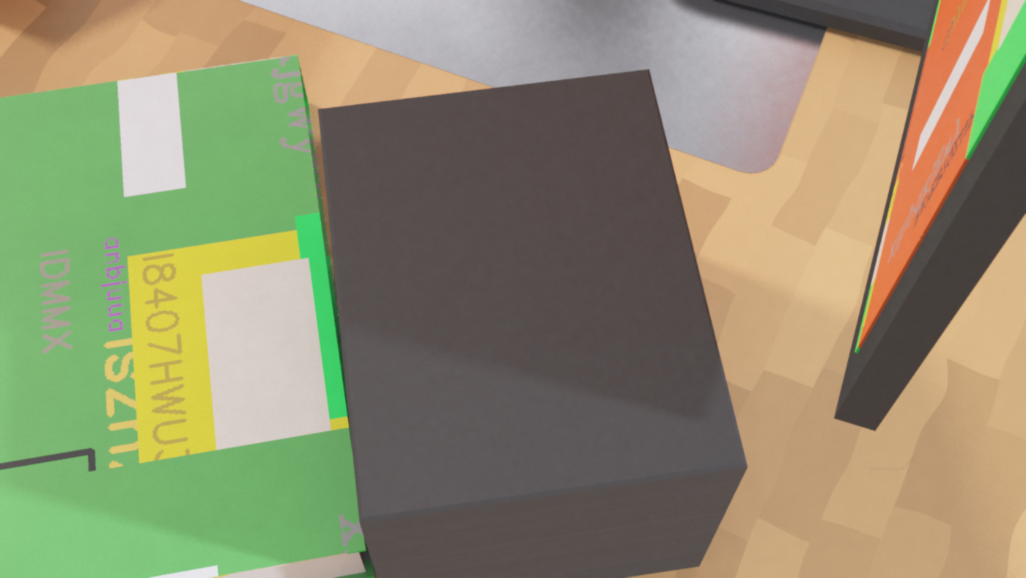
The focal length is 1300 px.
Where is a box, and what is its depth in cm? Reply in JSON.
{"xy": [525, 334], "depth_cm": 27.4}
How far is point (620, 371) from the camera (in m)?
0.270
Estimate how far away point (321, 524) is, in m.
0.307
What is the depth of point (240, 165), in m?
0.353
